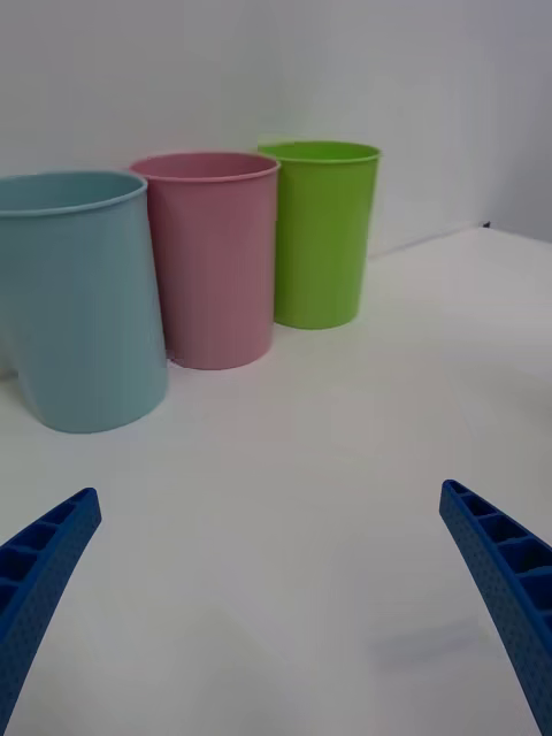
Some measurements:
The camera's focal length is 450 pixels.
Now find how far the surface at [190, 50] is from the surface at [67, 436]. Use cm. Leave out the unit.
44.5
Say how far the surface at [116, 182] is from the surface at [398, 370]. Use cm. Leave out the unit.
37.8
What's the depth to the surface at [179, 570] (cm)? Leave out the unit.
33.4
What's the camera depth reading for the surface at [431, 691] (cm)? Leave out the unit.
26.9
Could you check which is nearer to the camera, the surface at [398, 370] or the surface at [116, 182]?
surface at [116, 182]
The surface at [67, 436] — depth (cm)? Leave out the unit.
45.6
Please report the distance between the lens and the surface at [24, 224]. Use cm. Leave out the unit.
33.8
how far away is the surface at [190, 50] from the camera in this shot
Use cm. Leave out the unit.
50.3
